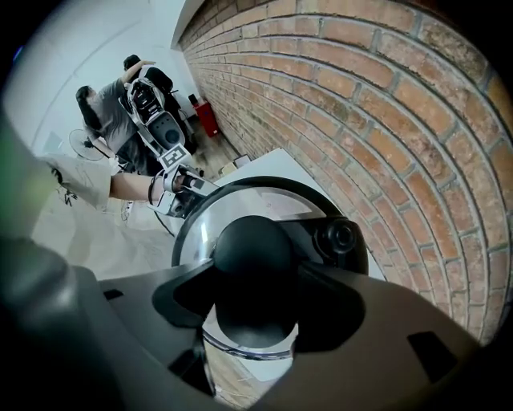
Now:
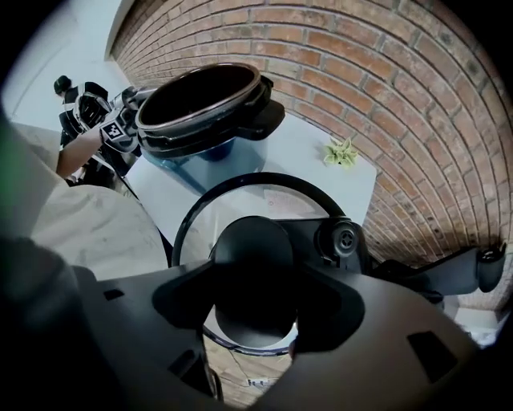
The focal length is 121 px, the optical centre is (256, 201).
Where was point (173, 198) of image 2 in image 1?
hidden
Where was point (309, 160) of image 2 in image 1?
hidden
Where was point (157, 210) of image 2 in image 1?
hidden
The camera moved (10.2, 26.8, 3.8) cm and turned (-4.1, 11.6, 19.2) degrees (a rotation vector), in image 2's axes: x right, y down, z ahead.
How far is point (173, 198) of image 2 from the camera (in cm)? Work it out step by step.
Same point in image 1: hidden, so can't triangulate
Estimated depth: about 32.4 cm
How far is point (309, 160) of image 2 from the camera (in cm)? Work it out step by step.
Same point in image 1: hidden, so can't triangulate
Estimated depth: about 34.1 cm
